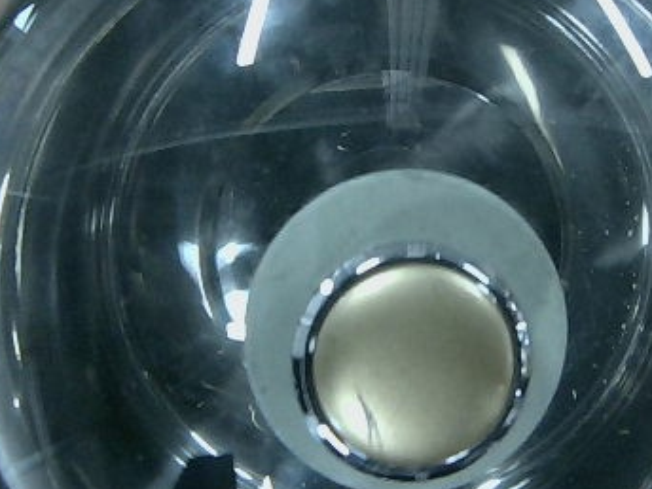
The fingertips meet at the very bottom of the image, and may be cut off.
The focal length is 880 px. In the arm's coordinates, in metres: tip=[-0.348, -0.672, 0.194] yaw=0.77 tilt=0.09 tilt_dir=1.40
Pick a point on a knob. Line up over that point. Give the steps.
Knob: pixel (412, 359)
Spot straight below the gripper: (496, 461)
Error right in the image ≈ -0.016 m
Error up in the image ≈ 0.021 m
Image right, in the arm's axes = (cos(yaw), sin(yaw)) = (cos(0.77), sin(0.77)) = (0.718, 0.696)
Image up, in the arm's axes = (-sin(yaw), cos(yaw)) = (-0.696, 0.718)
Move = error right * image right + error up * image up = -0.016 * (0.718, 0.696) + 0.021 * (-0.696, 0.718) = (-0.026, 0.004) m
Target = tip + move = (-0.348, -0.672) + (-0.026, 0.004) = (-0.374, -0.668) m
Length of the move = sqrt((-0.026)^2 + 0.004^2) = 0.026 m
Lined up already (within 0.02 m)? 0.026 >= 0.02, so no
